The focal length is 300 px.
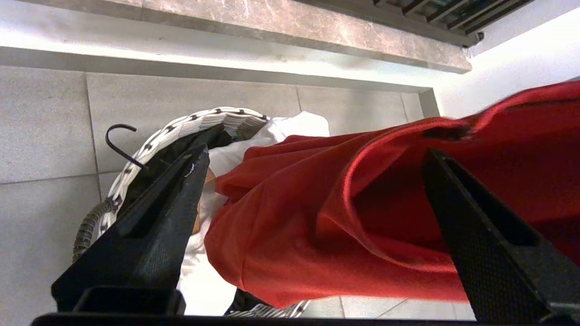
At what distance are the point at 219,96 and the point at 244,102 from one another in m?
0.07

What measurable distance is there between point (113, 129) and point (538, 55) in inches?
53.79

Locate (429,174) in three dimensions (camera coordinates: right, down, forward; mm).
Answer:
(55, 3, 115)

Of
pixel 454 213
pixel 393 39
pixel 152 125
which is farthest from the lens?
pixel 393 39

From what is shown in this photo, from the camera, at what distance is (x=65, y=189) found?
0.61 m

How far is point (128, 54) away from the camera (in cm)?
65.5

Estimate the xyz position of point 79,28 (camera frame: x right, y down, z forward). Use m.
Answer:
(-0.409, -0.269, 0.554)

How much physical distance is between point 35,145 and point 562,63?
152.0 cm

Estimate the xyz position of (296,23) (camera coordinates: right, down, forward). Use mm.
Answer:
(13, -343, 686)

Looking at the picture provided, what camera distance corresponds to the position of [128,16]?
50.3 centimetres

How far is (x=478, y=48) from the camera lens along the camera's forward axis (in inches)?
45.36

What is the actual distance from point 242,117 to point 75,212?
1.436 feet

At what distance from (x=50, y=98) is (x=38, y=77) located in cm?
5.0

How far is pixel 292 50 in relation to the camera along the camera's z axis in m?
0.80

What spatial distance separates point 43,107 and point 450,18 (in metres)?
1.26

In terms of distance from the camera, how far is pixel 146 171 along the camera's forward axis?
0.43 metres

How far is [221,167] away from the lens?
0.44 metres

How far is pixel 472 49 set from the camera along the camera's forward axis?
3.853ft

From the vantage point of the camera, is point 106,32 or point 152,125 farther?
point 152,125

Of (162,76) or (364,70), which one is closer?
(162,76)

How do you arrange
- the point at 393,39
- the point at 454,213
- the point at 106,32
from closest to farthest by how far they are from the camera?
1. the point at 454,213
2. the point at 106,32
3. the point at 393,39

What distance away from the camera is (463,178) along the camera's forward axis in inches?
4.02

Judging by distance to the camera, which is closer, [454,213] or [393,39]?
[454,213]
